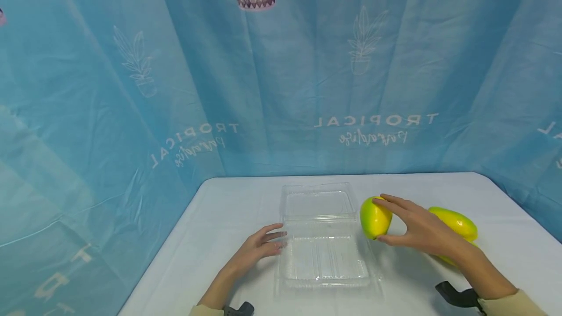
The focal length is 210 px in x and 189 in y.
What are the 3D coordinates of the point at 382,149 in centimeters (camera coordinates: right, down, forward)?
(33.6, -2.9, 74.2)

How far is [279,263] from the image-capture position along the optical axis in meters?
0.526

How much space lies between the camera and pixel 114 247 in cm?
41.5

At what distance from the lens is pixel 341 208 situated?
2.148ft

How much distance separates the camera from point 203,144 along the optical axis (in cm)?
75.5

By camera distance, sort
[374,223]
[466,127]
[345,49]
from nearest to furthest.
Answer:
[374,223] → [345,49] → [466,127]

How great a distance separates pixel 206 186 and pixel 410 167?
2.490 feet

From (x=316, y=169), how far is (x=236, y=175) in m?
0.323

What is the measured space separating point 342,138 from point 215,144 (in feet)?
1.500

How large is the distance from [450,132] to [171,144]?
868 mm

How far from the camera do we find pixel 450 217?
517 mm

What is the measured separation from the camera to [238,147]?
78.0 cm

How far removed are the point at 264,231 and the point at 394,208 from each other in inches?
11.92

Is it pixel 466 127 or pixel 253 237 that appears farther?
pixel 466 127

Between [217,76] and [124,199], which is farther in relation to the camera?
[217,76]

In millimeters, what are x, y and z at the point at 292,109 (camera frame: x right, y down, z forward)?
(19, -171, 684)

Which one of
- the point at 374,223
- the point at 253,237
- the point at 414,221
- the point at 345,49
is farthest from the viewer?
the point at 345,49

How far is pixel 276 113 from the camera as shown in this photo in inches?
27.32

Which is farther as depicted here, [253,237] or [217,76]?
[217,76]

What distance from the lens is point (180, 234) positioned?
0.618 metres

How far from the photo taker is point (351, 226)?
59.4cm

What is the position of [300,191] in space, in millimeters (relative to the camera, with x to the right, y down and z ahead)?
(48, 129, 716)

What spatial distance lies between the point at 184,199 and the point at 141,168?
0.231 metres
